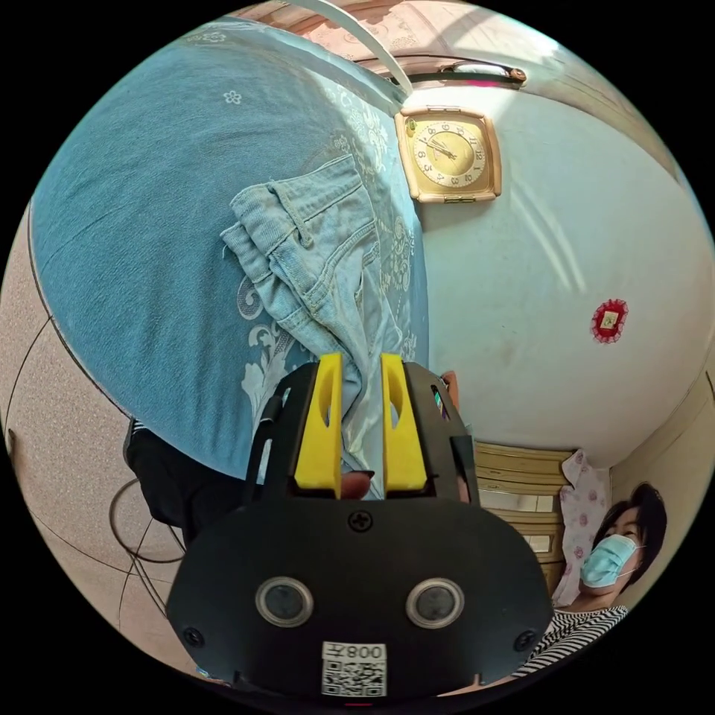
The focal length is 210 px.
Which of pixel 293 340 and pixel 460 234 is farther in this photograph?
pixel 460 234

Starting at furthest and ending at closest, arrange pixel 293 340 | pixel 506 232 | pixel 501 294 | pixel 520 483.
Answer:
pixel 520 483 → pixel 501 294 → pixel 506 232 → pixel 293 340

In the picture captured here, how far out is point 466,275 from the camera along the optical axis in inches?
46.21

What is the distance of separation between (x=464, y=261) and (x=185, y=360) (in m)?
1.408

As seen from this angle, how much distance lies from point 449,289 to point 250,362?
4.453ft

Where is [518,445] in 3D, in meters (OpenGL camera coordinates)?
(1.998, -1.026, -2.105)

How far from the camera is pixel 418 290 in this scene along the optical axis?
1.094 metres

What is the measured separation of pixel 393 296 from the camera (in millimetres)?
770

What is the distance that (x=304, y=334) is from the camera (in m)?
0.284

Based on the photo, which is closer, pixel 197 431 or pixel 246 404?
pixel 197 431

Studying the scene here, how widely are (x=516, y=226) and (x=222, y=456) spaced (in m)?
1.543

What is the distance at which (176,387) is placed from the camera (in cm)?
17.0

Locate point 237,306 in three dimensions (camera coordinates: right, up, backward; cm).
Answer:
(-15.7, 7.3, -23.2)

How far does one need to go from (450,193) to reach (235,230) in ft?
3.706

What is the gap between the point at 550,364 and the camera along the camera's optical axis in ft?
4.214

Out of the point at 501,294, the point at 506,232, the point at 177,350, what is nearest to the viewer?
the point at 177,350

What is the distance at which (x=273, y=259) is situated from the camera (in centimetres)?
22.2

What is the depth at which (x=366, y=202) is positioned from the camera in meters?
0.391

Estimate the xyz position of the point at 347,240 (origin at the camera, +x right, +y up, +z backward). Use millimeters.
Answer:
(-29, 245, -371)

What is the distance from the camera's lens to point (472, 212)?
0.905m

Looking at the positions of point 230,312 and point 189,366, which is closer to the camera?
point 189,366

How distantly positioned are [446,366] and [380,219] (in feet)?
4.553

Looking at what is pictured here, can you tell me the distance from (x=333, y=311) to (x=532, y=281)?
1400mm
